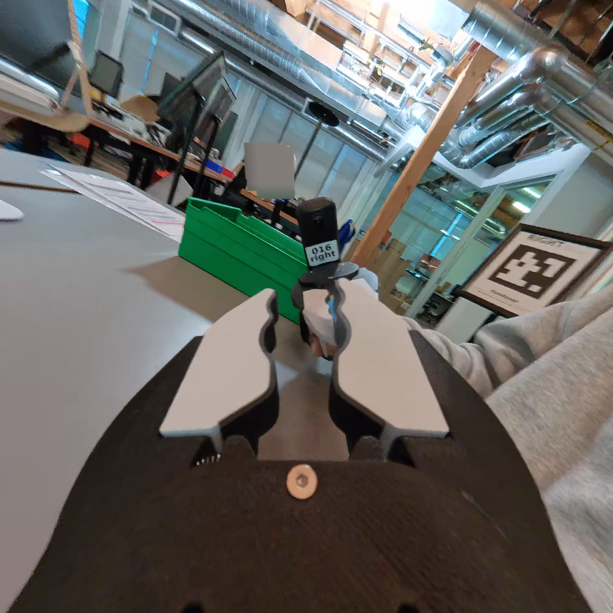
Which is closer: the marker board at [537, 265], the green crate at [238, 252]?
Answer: the green crate
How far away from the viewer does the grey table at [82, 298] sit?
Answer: 25.3cm
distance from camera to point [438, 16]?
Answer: 198.1cm
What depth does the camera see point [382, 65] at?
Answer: 362.8cm
